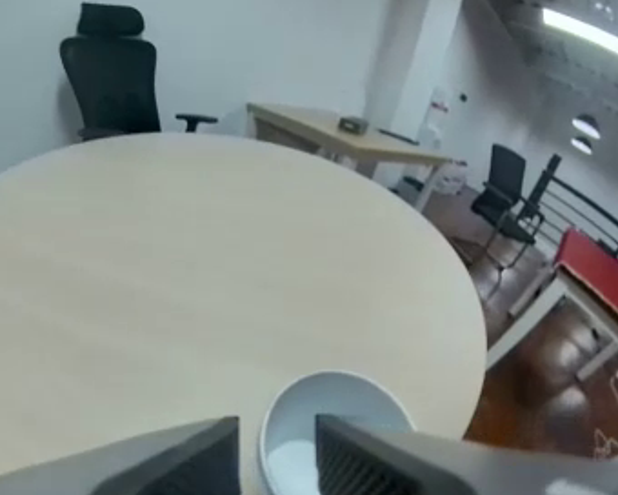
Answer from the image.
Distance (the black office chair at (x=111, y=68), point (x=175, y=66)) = 0.351 m
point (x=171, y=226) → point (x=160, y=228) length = 0.015 m
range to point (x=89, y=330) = 0.173 m
